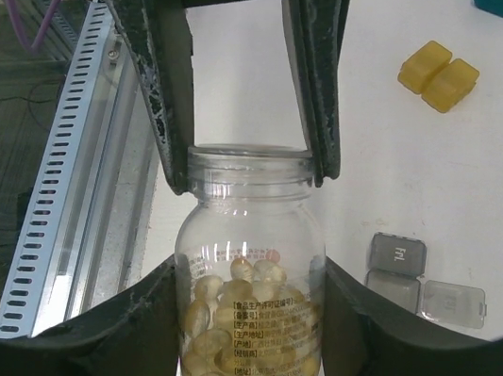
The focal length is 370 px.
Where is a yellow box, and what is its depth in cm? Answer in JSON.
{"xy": [418, 71], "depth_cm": 32.8}
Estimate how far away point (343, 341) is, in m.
0.10
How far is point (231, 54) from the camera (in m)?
0.39
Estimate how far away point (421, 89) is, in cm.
33.5
